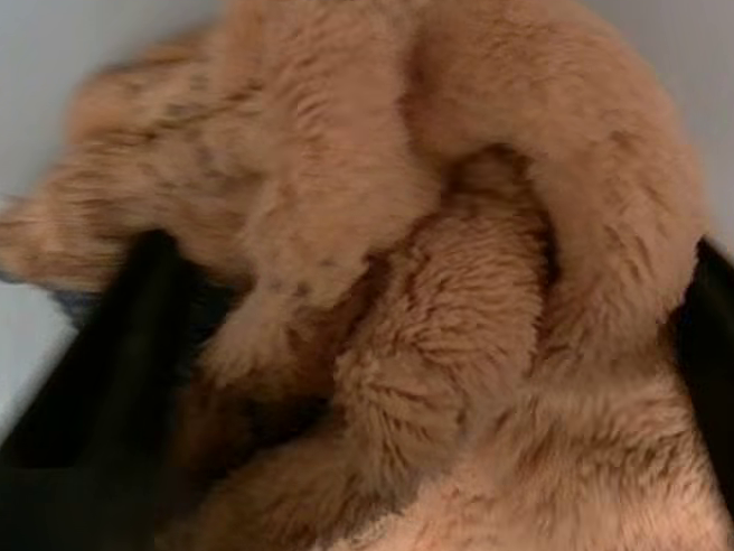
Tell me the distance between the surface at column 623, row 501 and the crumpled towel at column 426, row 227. 59 mm
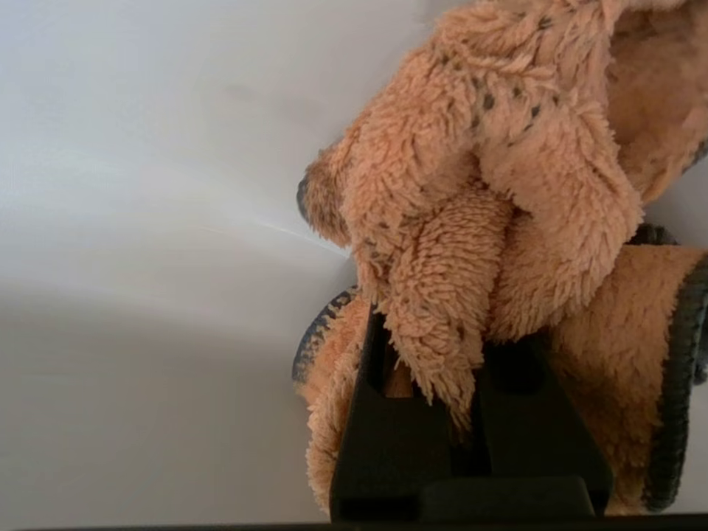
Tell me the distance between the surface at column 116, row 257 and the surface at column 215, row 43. 87 mm
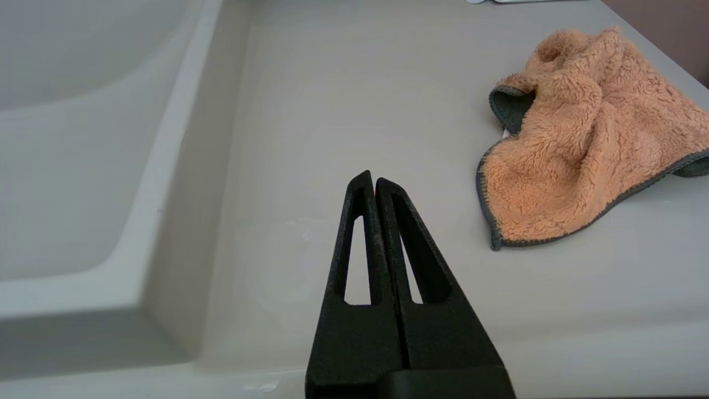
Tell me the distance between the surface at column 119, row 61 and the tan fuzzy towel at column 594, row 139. 396 mm
